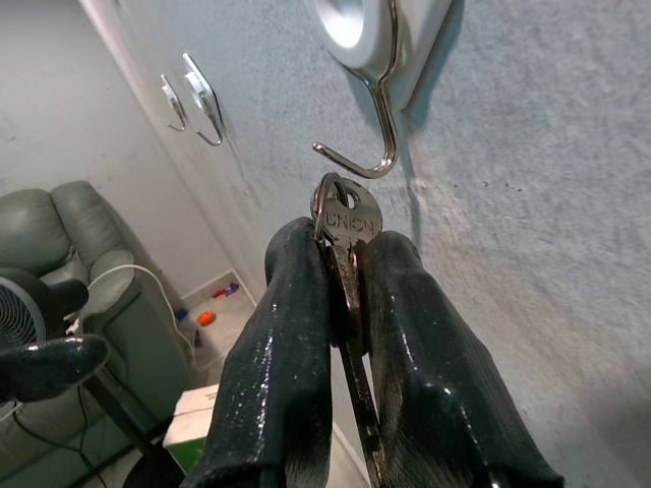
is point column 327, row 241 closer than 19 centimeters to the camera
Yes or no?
yes
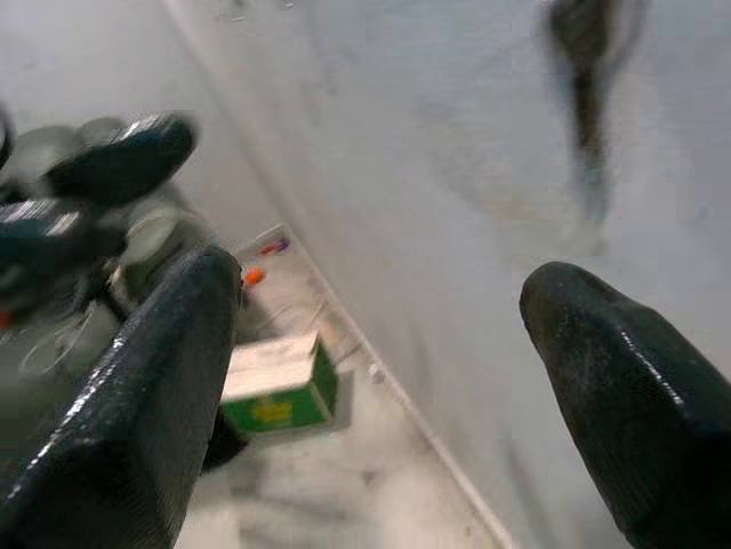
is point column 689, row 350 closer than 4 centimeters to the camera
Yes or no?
no
